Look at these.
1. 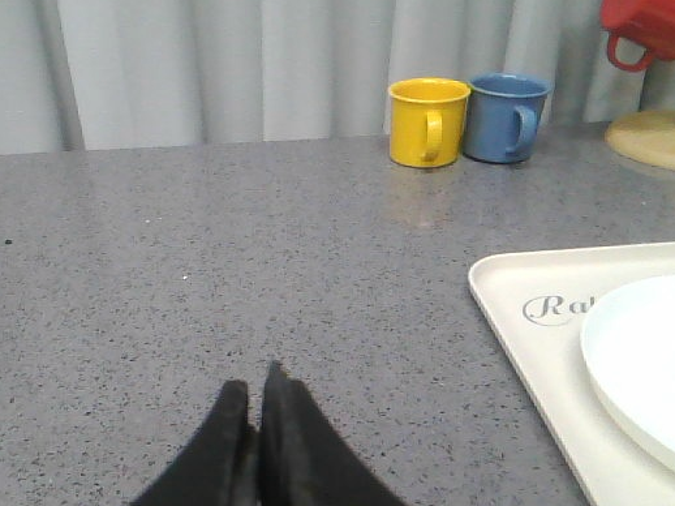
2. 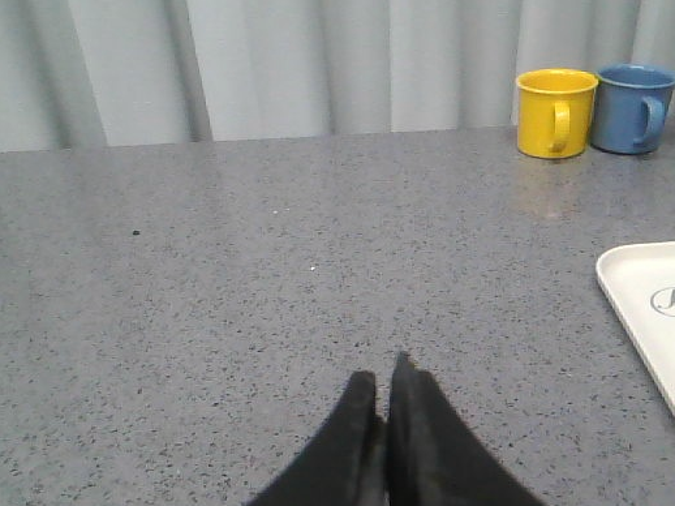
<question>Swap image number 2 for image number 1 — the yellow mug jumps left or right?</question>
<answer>left</answer>
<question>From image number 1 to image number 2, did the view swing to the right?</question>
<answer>no</answer>
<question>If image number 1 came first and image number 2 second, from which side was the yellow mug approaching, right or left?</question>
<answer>left</answer>
